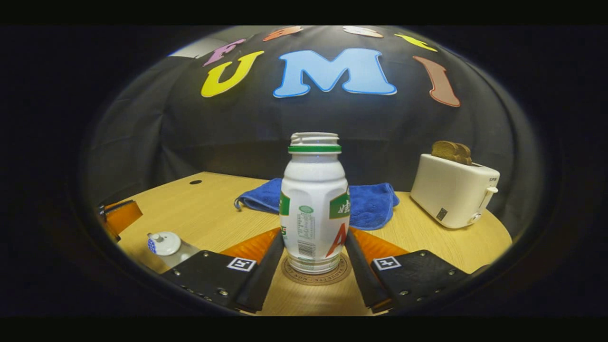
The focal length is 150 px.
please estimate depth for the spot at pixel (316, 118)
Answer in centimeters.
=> 38.5 cm
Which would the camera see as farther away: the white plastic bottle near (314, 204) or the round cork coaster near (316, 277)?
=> the round cork coaster
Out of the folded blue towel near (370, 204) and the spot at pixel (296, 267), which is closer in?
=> the spot at pixel (296, 267)
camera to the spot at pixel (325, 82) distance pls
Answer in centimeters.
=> 31.5 cm
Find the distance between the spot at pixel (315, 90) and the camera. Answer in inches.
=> 13.3 in
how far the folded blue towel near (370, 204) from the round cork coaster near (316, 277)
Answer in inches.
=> 8.5 in
